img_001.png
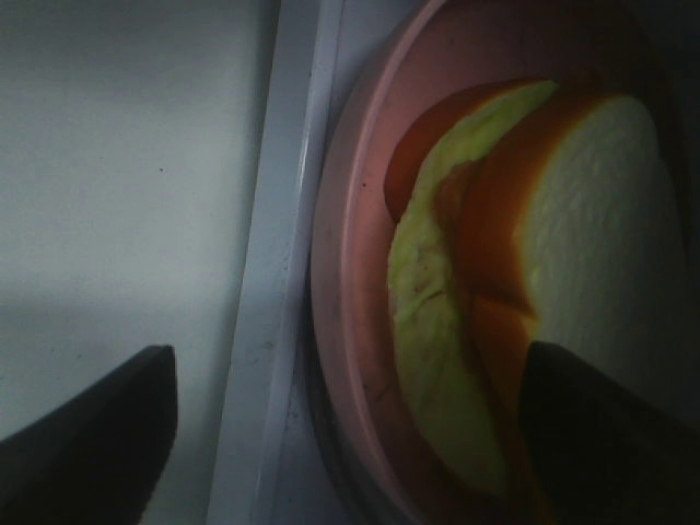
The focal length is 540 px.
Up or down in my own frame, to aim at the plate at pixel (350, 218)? Up
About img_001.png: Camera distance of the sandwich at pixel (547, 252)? Approximately 156 millimeters
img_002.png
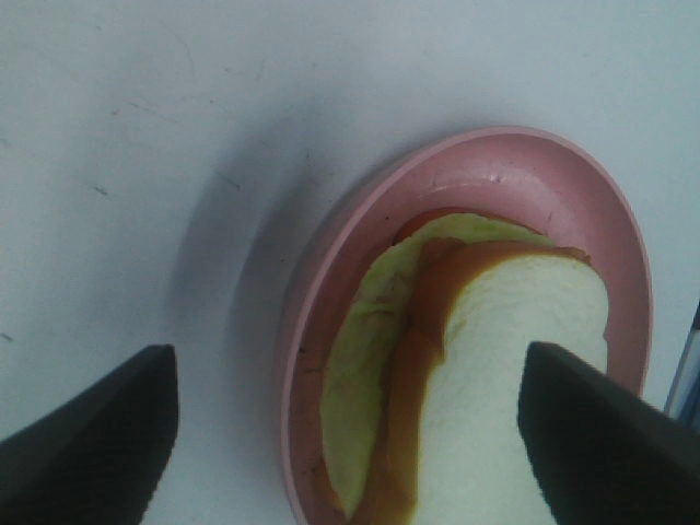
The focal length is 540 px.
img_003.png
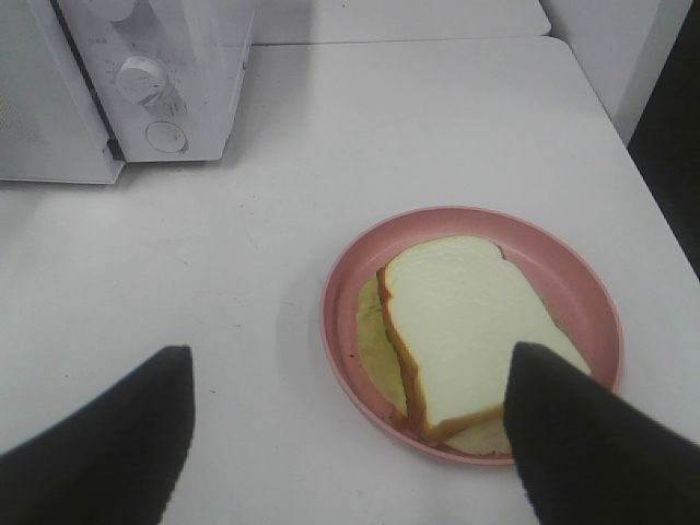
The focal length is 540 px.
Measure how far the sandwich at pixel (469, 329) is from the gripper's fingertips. Approximately 248 millimeters
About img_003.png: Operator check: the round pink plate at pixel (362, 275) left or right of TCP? Right
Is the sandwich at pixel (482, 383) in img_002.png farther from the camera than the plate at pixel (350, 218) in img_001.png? Yes
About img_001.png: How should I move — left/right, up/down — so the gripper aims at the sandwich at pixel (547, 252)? 57 millimeters to the right, 14 millimeters up
